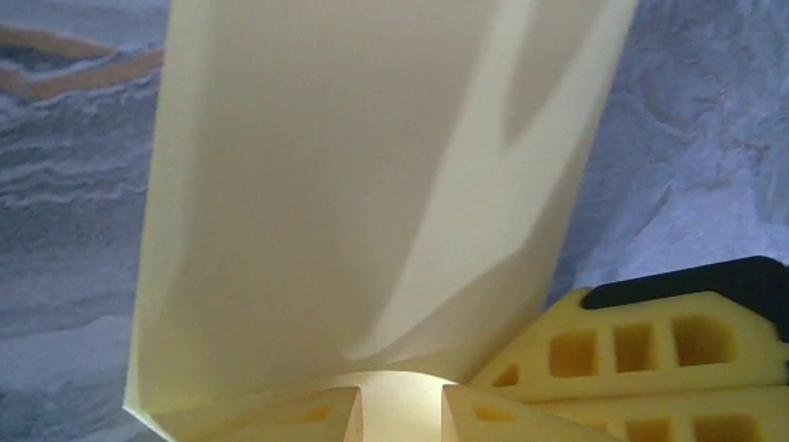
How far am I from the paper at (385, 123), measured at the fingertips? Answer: Approximately 4.9 cm.
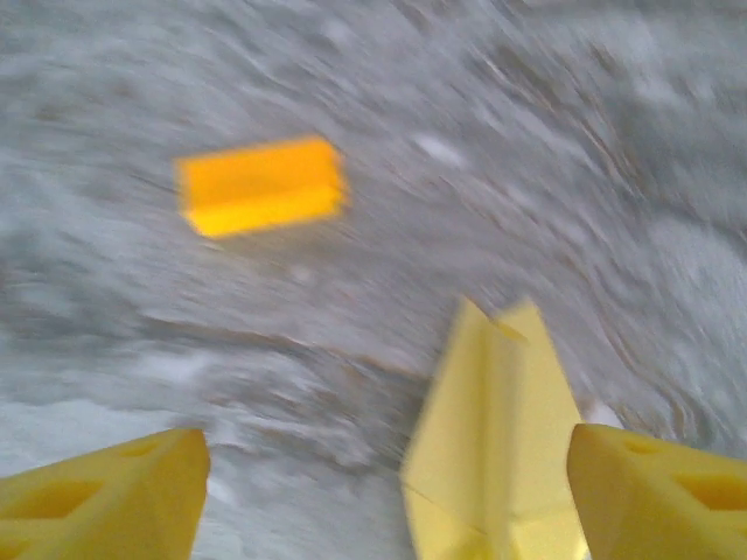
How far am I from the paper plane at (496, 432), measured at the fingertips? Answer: Approximately 15.3 cm.
